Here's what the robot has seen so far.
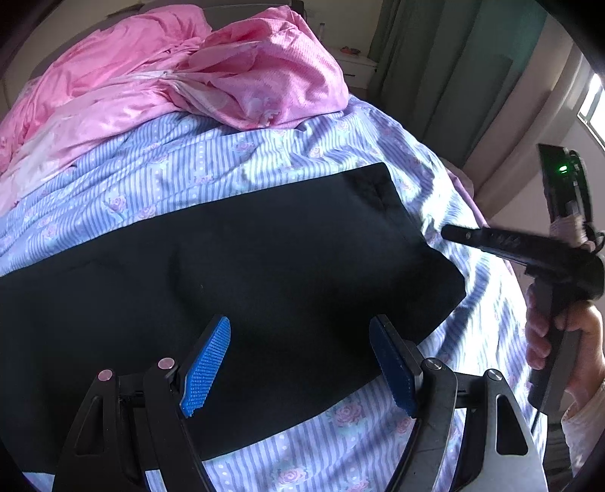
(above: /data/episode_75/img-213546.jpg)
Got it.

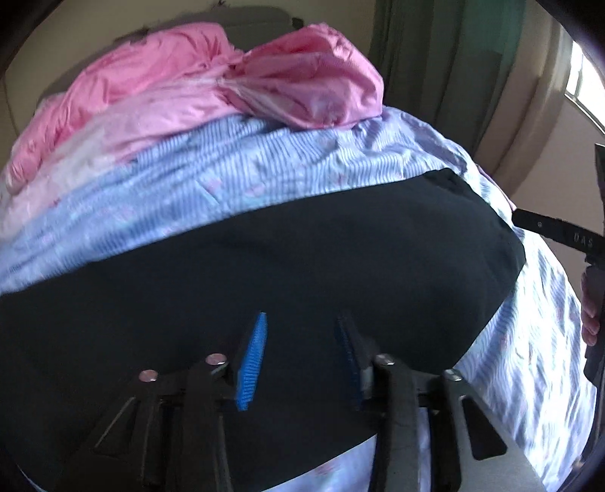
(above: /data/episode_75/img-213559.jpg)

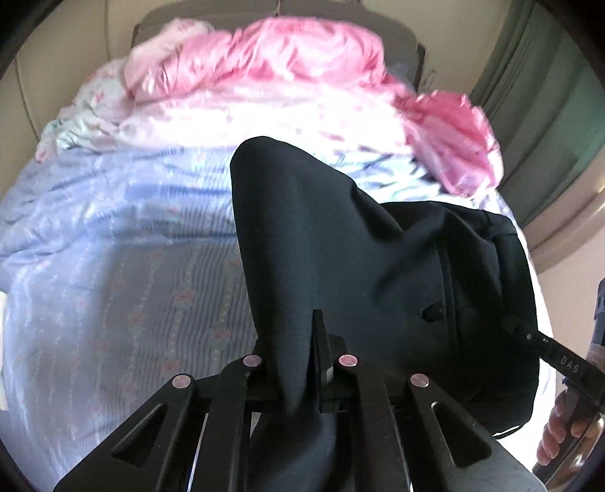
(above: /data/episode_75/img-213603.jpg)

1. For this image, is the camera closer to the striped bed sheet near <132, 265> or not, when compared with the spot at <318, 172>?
No
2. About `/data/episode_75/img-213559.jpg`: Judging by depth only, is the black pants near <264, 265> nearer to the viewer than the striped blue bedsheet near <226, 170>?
Yes
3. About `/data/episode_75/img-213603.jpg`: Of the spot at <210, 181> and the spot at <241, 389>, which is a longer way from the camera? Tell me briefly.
I'd go with the spot at <210, 181>.
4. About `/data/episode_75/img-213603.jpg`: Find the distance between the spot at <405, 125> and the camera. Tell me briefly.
Roughly 408 mm.
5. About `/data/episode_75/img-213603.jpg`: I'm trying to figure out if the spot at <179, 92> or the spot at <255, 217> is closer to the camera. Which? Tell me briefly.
The spot at <255, 217> is closer to the camera.
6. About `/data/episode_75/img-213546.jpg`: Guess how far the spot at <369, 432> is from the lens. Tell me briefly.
It's about 140 mm away.
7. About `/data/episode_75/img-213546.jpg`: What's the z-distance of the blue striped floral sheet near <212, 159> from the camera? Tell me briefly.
Depth: 230 mm.
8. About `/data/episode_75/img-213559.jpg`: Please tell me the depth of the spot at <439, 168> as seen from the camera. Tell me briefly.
The depth is 299 mm.
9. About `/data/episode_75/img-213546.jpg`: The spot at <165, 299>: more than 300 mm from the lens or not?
No
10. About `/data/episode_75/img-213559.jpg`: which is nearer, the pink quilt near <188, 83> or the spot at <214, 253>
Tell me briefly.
It's the spot at <214, 253>.
